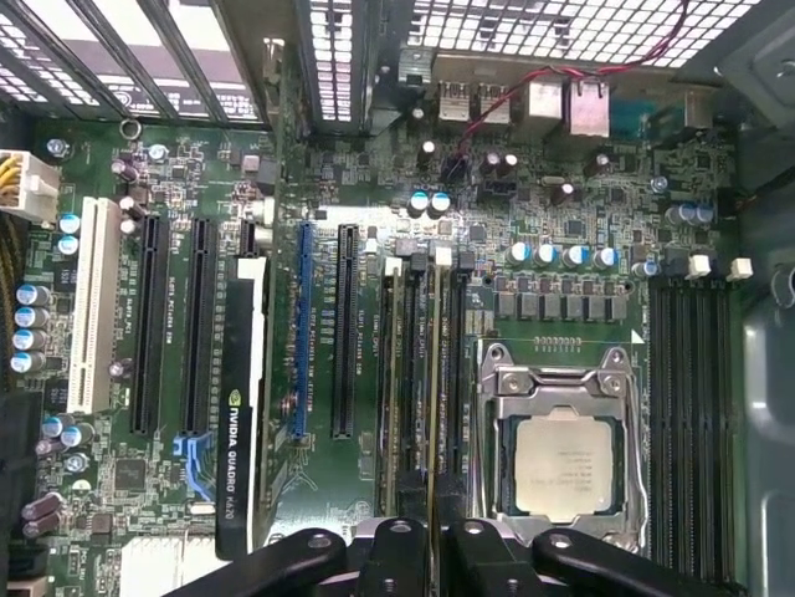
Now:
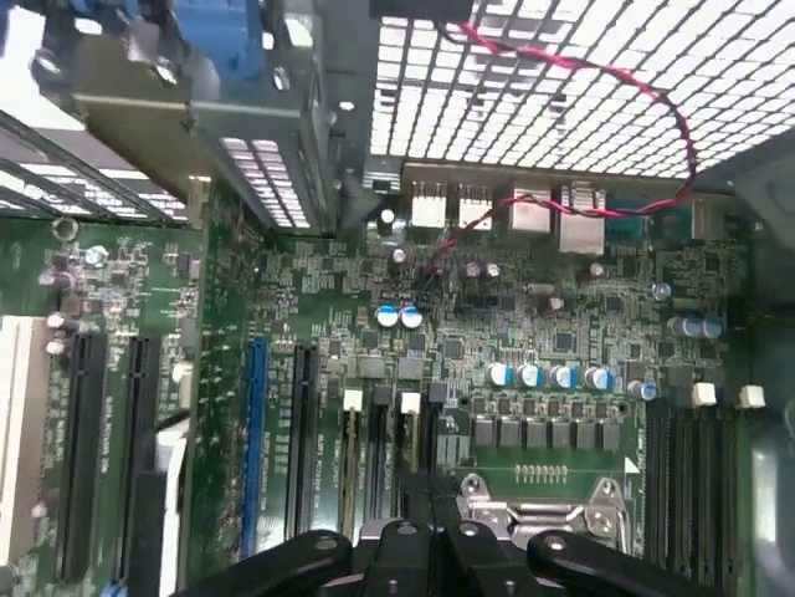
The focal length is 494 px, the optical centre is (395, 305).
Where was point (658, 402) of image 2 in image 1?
[659, 276]
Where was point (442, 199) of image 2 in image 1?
[466, 97]
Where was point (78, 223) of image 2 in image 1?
[142, 124]
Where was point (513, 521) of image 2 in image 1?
[535, 383]
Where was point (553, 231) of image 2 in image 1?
[564, 118]
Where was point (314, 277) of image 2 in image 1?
[353, 171]
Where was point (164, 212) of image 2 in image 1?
[222, 109]
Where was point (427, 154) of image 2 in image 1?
[456, 45]
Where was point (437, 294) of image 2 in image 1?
[461, 186]
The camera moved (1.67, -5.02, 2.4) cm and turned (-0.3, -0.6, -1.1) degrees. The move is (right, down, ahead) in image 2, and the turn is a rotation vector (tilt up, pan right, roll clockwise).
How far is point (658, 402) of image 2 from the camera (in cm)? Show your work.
Same point in image 1: (659, 276)
Lens distortion: small
Corrected for the turn = (659, 276) rotated by (0.3, 0.6, 1.1) degrees = (666, 278)
Shift in y = 278 - 402 = -124 px
Pixels from centre = 278 - 305 = -27 px
Depth = (focal length · move down - pixels from centre · move ahead) / shift = (494 · (-5.02) - (-27) · 2.4) / (-124) = (-2479.88 - (-64.8)) / (-124) = -2415.08 / (-124) = 19.5 cm
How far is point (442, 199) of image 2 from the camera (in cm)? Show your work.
Same point in image 1: (466, 97)
Lens distortion: small
Corrected for the turn = (466, 97) rotated by (0.3, 0.6, 1.1) degrees = (475, 95)
Shift in y = 95 - 199 = -104 px
Pixels from centre = 95 - 305 = -210 px
Depth = (focal length · move down - pixels from centre · move ahead) / shift = (494 · (-5.02) - (-210) · 2.4) / (-104) = (-2479.88 - (-504)) / (-104) = -1975.88 / (-104) = 19.0 cm
